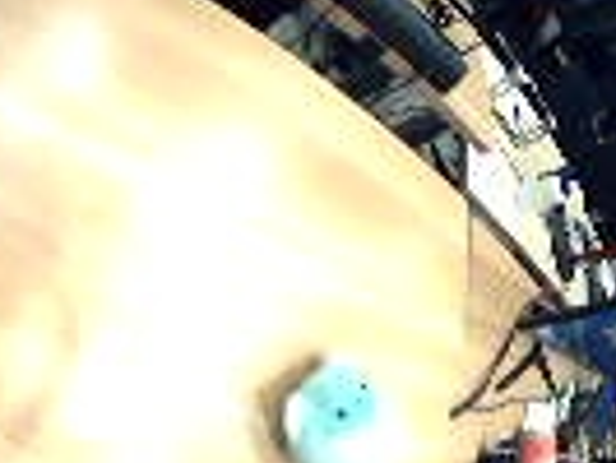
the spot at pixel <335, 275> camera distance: 15.7 in
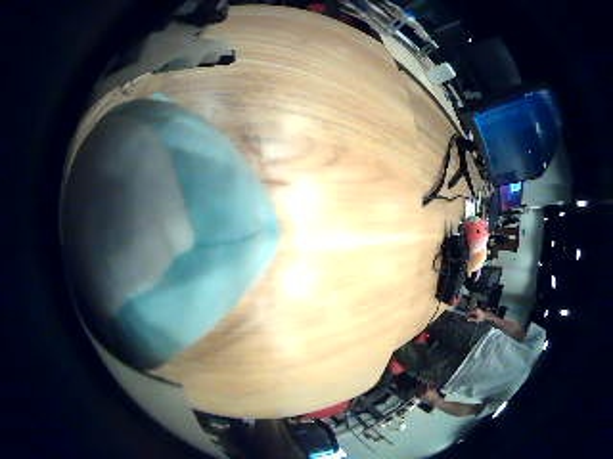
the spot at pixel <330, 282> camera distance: 4.4 in
